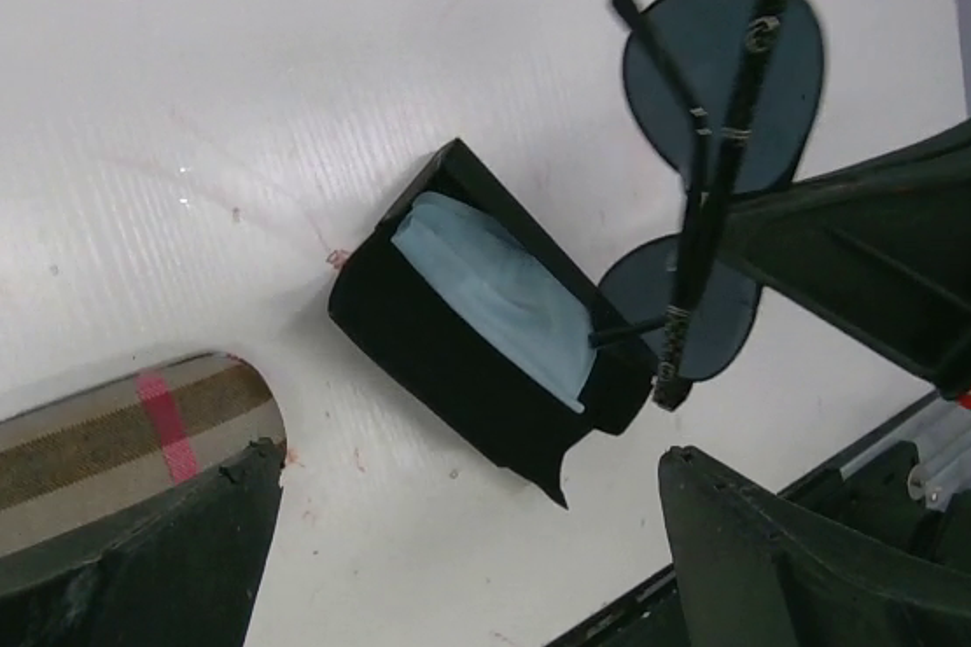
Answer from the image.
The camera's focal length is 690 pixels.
Q: Give the along-axis distance from the fingertip plane to the plaid case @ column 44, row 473.
A: About 1.5 inches
Q: How far left or right of the fingertips is the light blue cloth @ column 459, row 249?
A: Left 0.5 inches
Q: left or right to line up w/ the plaid case?
A: Left
Q: What is the depth gap between the gripper fingertips and the light blue cloth, along the approach direction only?
A: About 6.9 inches
